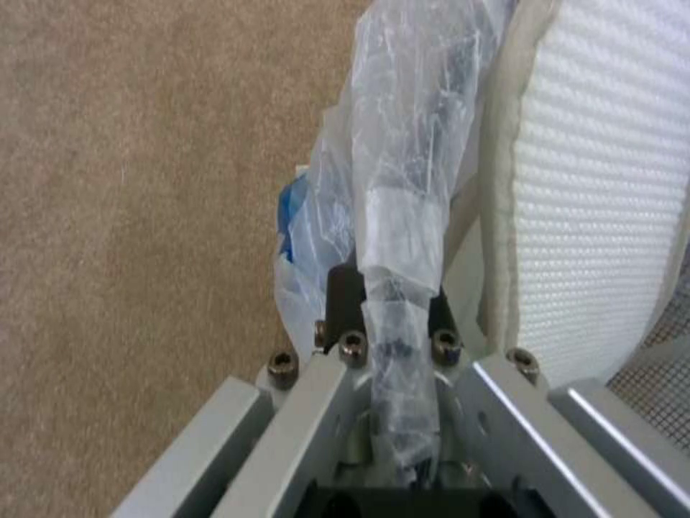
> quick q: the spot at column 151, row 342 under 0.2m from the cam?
nope
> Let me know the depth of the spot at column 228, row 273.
0.371m
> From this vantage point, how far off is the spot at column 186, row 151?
0.396m
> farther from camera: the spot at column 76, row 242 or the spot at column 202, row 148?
the spot at column 202, row 148
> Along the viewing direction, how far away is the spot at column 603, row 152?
0.130m
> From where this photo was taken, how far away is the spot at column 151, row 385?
0.330m
